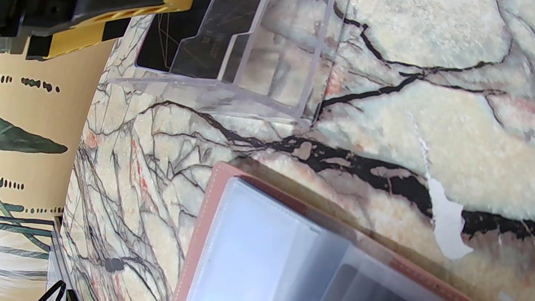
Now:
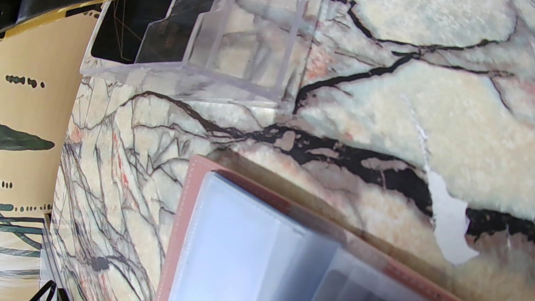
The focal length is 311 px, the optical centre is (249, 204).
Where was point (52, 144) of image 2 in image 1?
[65, 148]
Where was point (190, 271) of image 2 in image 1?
[211, 268]
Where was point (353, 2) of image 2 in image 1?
[365, 26]
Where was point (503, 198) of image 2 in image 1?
[494, 201]
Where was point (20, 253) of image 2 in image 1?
[28, 254]
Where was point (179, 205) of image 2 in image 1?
[202, 207]
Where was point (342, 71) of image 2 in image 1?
[355, 89]
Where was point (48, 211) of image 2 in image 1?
[59, 214]
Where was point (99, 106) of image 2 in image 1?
[117, 112]
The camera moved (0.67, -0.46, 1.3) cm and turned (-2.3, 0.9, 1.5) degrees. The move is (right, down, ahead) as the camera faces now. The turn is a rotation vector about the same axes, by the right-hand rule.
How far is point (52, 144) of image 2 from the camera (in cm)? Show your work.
Same point in image 1: (65, 148)
Lens distortion: too large to triangulate
Depth by eye ≈ 46.3 cm
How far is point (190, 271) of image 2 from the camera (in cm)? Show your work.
Same point in image 1: (211, 268)
Lens distortion: small
Corrected for the turn = (211, 268) rotated by (2.3, -0.9, -1.5) degrees = (208, 256)
Disparity in x = 208 - 190 = 18 px
Pixels from centre = 208 - 249 = -41 px
Depth = (focal length × move right - pixels from centre × move ahead) / disparity = (311 × 0.67 - (-41) × 1.3) / 18 = (208.37 - (-53.3)) / 18 = 261.67 / 18 = 14.5 cm
